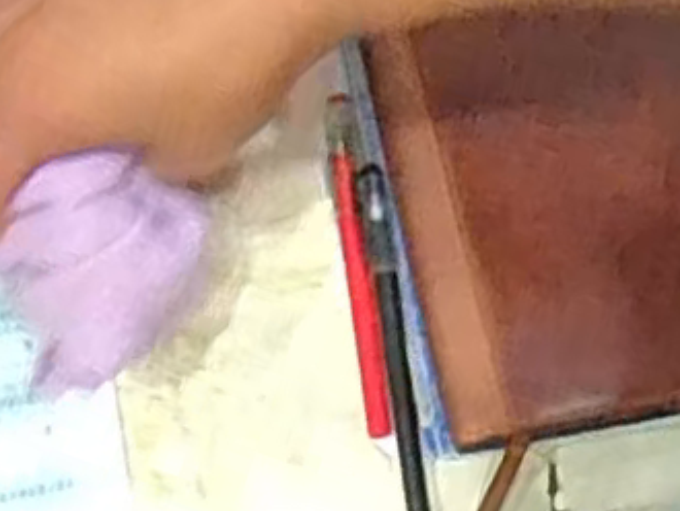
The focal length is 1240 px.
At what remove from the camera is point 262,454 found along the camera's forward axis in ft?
1.511

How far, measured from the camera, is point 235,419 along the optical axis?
1.531ft

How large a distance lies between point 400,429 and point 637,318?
96mm

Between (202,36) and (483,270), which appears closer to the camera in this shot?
(202,36)

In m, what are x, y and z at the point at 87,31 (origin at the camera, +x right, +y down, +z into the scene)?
(-0.075, -0.066, 0.367)

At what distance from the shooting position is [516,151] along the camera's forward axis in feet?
1.538

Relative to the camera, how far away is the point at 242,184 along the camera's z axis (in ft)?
1.672

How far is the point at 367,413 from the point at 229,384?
0.054 metres

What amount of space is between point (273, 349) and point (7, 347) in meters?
0.101

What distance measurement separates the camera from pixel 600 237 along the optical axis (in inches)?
17.96

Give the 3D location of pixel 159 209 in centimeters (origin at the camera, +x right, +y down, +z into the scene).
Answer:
(-5.9, -1.5, 40.4)

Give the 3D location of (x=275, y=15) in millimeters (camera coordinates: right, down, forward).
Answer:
(-18, -68, 350)

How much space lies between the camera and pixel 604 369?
441 millimetres

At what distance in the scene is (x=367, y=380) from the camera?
47.1 centimetres

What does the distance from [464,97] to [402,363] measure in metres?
0.105

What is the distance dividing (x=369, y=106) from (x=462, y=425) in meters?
0.139

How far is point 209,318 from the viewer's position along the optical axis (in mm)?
482

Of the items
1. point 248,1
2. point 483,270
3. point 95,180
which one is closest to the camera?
point 248,1

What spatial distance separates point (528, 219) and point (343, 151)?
0.087 metres

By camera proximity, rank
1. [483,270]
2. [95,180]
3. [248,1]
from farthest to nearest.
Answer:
[483,270] > [95,180] > [248,1]

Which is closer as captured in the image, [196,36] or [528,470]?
[196,36]

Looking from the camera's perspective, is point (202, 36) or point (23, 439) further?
point (23, 439)

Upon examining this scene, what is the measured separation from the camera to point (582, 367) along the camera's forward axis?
0.440 meters
